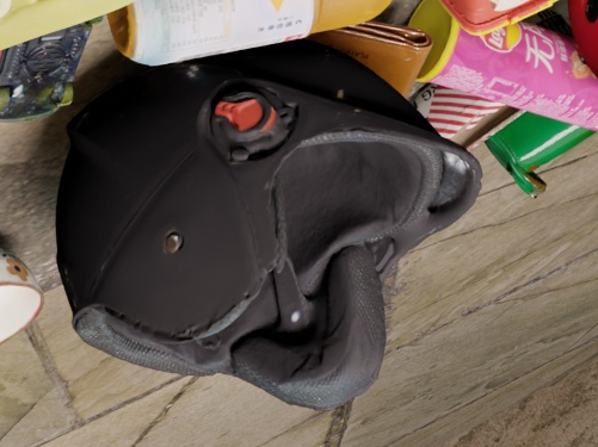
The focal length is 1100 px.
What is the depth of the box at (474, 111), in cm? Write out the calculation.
Endpoints: (425, 117), (569, 27)
Actual span: about 15.0 cm
Apparent span = sqrt((569 - 425)^2 + (117 - 27)^2) = 170 px
Distance = focal length * actual span / apparent span = 1100 * 15.0 / 170 = 97.1 cm
